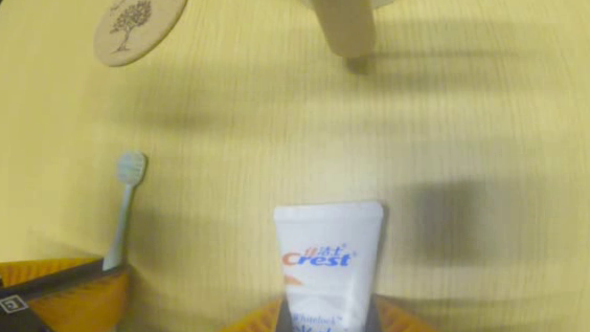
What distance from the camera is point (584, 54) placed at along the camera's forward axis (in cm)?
12.1

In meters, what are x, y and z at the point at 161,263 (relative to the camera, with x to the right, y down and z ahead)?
(-0.077, 0.062, 0.174)

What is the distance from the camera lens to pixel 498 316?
0.120 meters

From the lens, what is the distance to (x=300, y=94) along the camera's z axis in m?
0.164

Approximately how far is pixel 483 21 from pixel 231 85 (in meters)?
0.142

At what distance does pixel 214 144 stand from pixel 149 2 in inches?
5.74

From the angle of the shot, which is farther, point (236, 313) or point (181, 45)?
point (181, 45)

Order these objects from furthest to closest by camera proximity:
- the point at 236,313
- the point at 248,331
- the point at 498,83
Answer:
the point at 236,313 > the point at 498,83 > the point at 248,331

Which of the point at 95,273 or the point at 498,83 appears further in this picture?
the point at 95,273

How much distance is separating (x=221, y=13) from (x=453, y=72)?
14.4cm

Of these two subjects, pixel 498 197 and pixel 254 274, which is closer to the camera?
pixel 498 197

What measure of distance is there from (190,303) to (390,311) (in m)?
0.107

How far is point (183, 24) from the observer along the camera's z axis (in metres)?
0.197

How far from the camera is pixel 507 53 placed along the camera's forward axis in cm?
13.6

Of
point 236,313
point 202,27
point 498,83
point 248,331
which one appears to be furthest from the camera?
point 202,27

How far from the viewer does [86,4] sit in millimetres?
241

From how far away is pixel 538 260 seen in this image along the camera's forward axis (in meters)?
0.118

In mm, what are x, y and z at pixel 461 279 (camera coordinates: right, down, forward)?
(73, 58, 129)

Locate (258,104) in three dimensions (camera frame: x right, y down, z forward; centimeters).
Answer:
(-1.9, -3.6, 17.0)

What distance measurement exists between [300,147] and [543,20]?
15.7 cm

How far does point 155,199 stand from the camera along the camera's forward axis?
18.1 centimetres

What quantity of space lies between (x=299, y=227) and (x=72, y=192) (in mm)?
177

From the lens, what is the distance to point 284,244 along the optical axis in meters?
0.142
